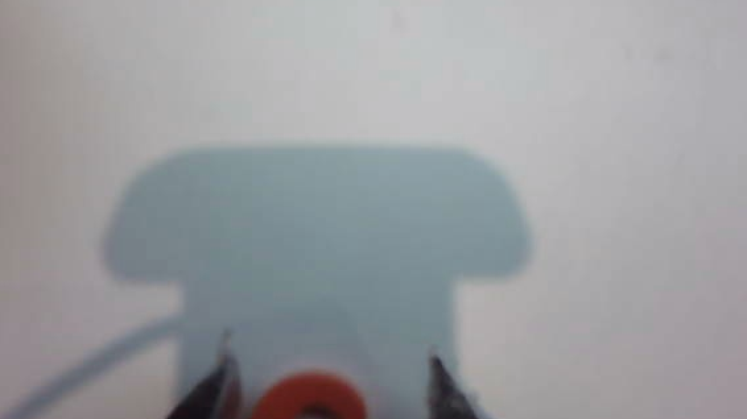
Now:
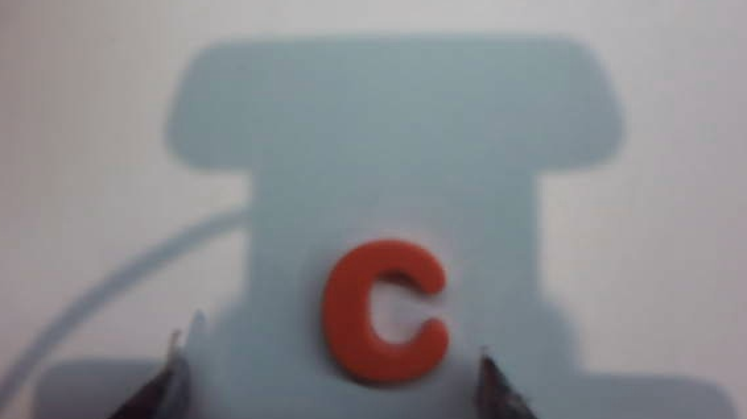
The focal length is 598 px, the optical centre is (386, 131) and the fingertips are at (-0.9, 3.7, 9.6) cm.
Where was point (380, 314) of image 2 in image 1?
out of view
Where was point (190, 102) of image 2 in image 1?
[128, 216]
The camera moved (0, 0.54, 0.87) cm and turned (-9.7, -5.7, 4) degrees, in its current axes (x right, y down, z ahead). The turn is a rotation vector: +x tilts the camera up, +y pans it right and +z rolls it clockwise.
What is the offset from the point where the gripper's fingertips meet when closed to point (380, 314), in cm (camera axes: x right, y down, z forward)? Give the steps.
In image 1: out of view, so can't triangulate
Depth ≈ 11.1 cm
Right of the camera = (x − centre x) × depth ÷ focal length = (380 − 386) × 11.1 ÷ 598 = -0.1 cm
Down from the camera = (y − centre y) × depth ÷ focal length = (314 − 131) × 11.1 ÷ 598 = 3.4 cm
Offset = (right, down, depth) − fingertips = (-0.1, 3.4, 11.1) − (-0.9, 3.7, 9.6) = (0.8, -0.3, 1.5) cm
Would closing now pinch that exact spot? maybe
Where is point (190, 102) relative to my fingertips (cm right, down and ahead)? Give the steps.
In image 1: (128, 216)
Lens distortion: small
Corrected for the turn = (128, 216) rotated by (9.7, 5.7, -4) degrees = (201, 128)
Shift in y = 128 − 102 = 26 px
Pixels from centre = 128 − 131 = -3 px
Depth = (focal length × move down − pixels from centre × move ahead) ÷ shift = (598 × 0.54 − (-3) × 0.87) ÷ 26 = (322.92 − (-2.61)) ÷ 26 = 325.53 ÷ 26 = 12.5 cm
Right of the camera = (x − centre x) × depth ÷ focal length = (190 − 386) × 12.5 ÷ 598 = -4.1 cm
Down from the camera = (y − centre y) × depth ÷ focal length = (102 − 131) × 12.5 ÷ 598 = -0.6 cm
Offset = (right, down, depth) − fingertips = (-4.1, -0.6, 12.5) − (-0.9, 3.7, 9.6) = (-3.2, -4.3, 2.9) cm
Would closing now pinch that exact spot? no
